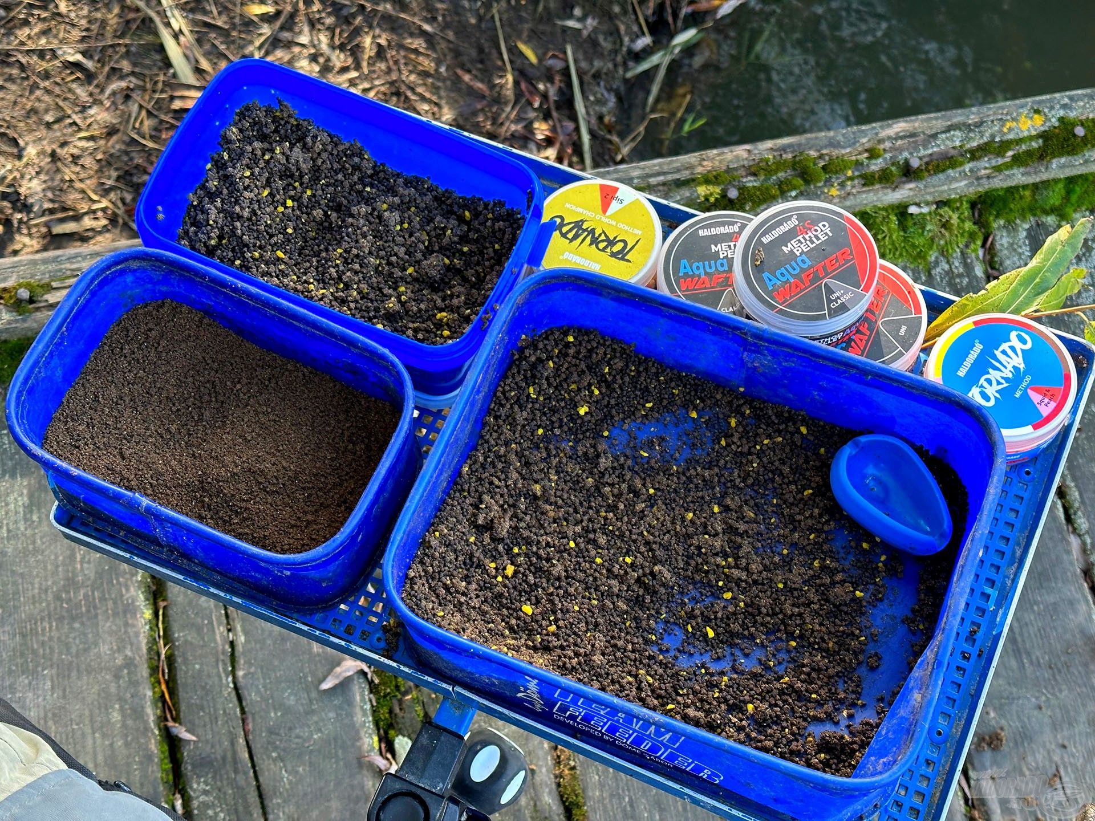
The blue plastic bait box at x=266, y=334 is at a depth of 0.66 m.
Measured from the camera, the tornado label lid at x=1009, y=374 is 0.66 m away.
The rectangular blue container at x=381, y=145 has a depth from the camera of 0.72 m.
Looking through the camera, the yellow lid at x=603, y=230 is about 0.70 m away.
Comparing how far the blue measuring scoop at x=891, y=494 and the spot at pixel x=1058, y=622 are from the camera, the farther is the spot at pixel x=1058, y=622.
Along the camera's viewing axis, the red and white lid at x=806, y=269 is 0.66 m out.
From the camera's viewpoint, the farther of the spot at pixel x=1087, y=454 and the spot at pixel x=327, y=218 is the spot at pixel x=1087, y=454.
